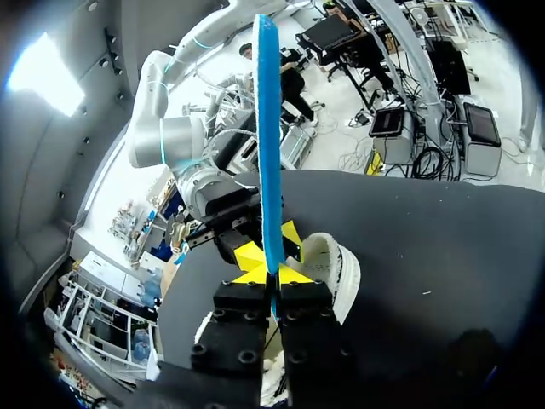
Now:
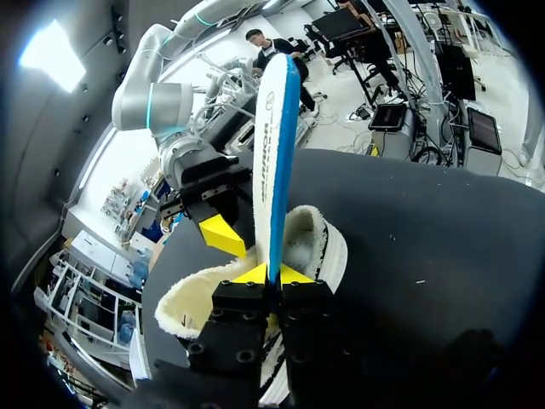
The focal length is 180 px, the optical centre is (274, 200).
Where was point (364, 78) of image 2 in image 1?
[359, 83]
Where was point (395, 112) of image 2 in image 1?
[394, 117]
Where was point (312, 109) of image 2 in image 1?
[311, 119]
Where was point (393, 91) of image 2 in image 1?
[390, 95]
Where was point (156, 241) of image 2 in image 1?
[166, 260]
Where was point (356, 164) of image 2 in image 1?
[361, 186]
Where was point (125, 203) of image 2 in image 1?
[132, 223]
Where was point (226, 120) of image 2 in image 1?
[229, 138]
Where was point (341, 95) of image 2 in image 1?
[338, 101]
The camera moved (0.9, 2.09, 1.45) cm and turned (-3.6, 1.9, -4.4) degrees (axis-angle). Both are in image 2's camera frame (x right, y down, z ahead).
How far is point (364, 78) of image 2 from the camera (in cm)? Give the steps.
Same point in image 1: (359, 83)
Lens distortion: too large to triangulate
Depth by eye ≈ 170.3 cm
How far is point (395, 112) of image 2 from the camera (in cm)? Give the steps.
Same point in image 1: (394, 117)
Lens distortion: too large to triangulate
Depth by eye ≈ 73.5 cm
